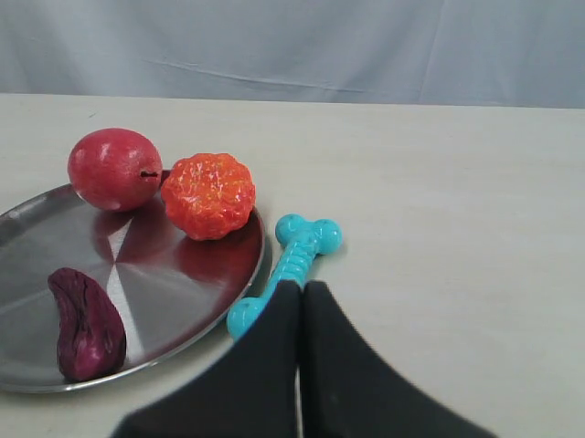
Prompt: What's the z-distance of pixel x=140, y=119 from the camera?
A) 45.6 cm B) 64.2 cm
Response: B

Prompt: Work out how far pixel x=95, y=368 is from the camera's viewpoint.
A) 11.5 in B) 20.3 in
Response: A

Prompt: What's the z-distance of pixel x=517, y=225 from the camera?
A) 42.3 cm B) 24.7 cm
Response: A

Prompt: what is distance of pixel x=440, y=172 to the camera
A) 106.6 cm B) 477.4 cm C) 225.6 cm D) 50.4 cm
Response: D

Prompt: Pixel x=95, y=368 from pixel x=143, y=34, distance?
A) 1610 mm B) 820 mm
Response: B

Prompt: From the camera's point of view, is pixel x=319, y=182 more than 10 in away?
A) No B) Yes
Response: B

